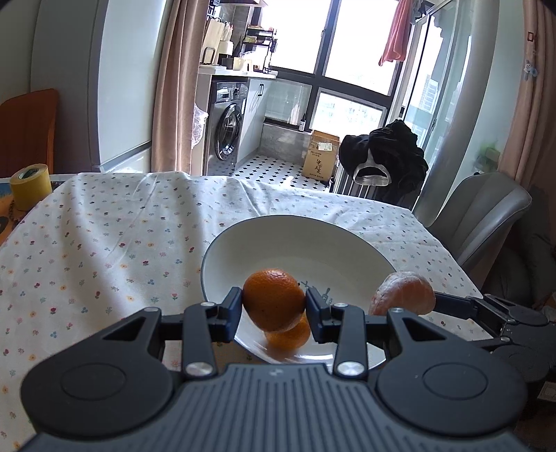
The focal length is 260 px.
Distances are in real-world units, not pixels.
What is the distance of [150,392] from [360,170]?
48.74 inches

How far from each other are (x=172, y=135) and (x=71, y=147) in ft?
1.569

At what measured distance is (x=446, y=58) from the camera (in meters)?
1.020

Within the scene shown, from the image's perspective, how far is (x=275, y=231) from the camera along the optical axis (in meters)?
0.305

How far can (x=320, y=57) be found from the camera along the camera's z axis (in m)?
2.196

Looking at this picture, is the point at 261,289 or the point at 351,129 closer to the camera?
the point at 261,289

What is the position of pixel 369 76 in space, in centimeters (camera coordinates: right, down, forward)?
(97.7, -160.2, 219.0)

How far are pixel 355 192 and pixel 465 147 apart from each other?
0.634 metres

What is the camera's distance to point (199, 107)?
1390 millimetres

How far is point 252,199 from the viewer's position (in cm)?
41.9

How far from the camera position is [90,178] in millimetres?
380

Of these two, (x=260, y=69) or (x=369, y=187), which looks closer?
(x=369, y=187)

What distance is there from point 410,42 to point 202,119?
68.75 inches

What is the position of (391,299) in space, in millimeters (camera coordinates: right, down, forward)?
(82, 48, 165)

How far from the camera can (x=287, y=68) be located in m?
2.354

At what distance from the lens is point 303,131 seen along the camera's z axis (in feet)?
8.713

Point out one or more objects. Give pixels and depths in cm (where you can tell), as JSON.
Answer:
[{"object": "whole tangerine", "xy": [274, 298], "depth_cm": 13.9}, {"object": "grey chair", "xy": [479, 216], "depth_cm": 86.9}, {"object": "yellow tape roll", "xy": [29, 185]}, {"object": "segment", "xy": [403, 292], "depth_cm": 16.9}, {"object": "flowered tablecloth", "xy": [104, 250], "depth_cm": 24.5}, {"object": "white bowl", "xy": [298, 239], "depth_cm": 31.0}]

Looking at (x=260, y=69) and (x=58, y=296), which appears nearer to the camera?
(x=58, y=296)
